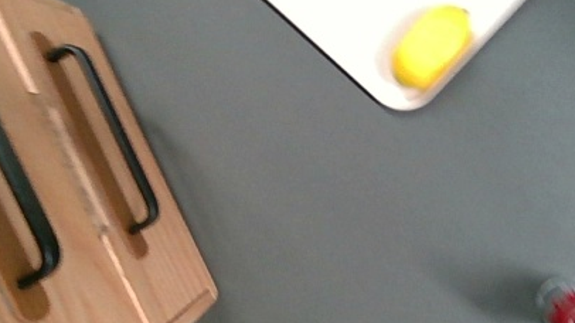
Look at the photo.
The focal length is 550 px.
Question: Considering only horizontal position, should the lemon be moved right or left to be centred in the frame?
Answer: left

Question: Would a 86 millimetres gap between the fingers be too small for the lemon? Reply YES or NO.
Answer: NO

